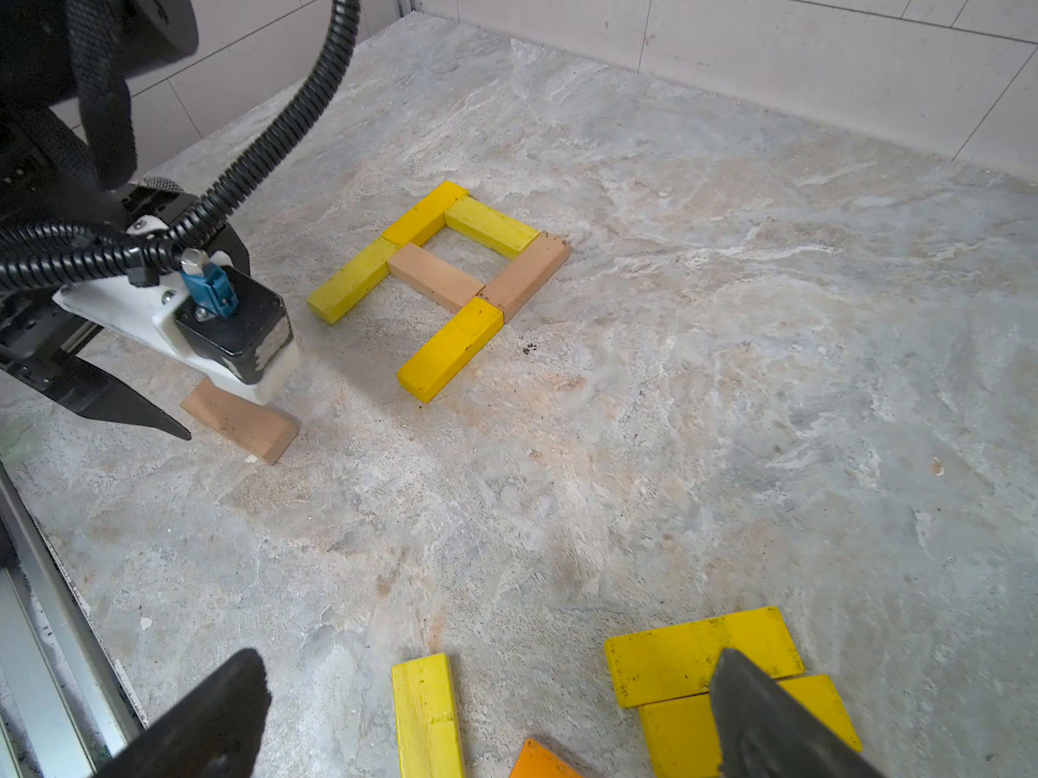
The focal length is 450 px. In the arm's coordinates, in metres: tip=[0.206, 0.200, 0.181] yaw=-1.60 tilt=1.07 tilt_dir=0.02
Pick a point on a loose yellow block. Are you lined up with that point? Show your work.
Loose yellow block: pixel (428, 718)
Going straight down, the gripper lands at: (514, 714)
Error right in the image ≈ -0.043 m
Error up in the image ≈ -0.002 m
Image right, in the arm's axes = (cos(yaw), sin(yaw)) = (cos(-1.60), sin(-1.60)) = (-0.029, -1.000)
Image up, in the arm's axes = (-sin(yaw), cos(yaw)) = (1.000, -0.029)
Move = error right × image right + error up × image up = -0.043 × (-0.029, -1.000) + (-0.002) × (1.000, -0.029) = (-0.001, 0.043) m
Target = tip + move = (0.206, 0.200) + (-0.001, 0.043) = (0.205, 0.243) m
Distance to move = √((-0.001)² + 0.043²) = 0.043 m
Lined up (within 0.02 m)? 0.043 ≥ 0.02, so no
